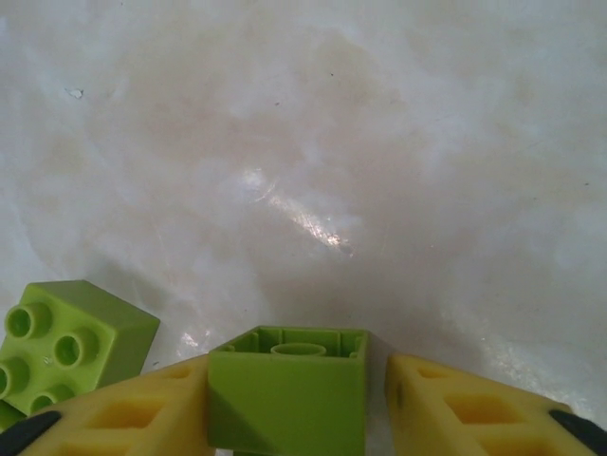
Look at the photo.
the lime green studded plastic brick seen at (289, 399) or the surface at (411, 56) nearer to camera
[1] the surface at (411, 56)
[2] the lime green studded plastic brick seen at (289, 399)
[2] the lime green studded plastic brick seen at (289, 399)
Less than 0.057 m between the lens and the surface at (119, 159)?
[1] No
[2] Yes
[1] No
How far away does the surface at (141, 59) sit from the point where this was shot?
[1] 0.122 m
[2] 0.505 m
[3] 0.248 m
[1] 0.122 m
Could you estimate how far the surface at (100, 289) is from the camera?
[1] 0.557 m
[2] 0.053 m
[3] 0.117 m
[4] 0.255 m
[3] 0.117 m
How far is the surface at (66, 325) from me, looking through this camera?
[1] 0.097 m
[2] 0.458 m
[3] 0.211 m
[1] 0.097 m
